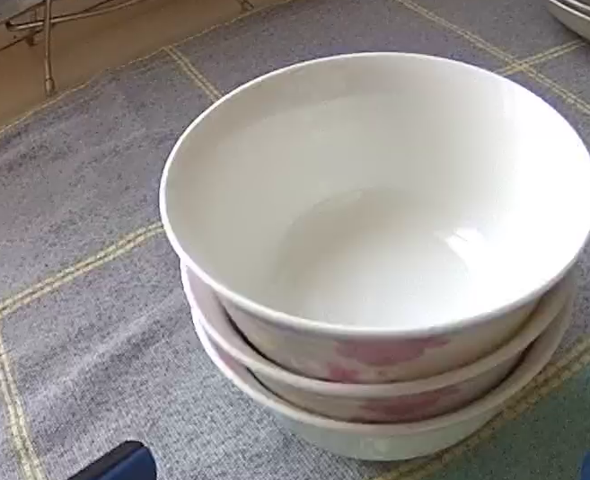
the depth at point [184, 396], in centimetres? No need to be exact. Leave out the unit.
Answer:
24
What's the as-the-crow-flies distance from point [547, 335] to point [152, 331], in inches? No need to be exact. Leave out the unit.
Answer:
6
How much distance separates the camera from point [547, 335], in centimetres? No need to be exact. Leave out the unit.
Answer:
16
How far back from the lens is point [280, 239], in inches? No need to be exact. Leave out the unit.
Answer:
8
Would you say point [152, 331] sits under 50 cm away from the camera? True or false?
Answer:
True.
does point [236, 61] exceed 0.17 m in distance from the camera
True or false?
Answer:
True.
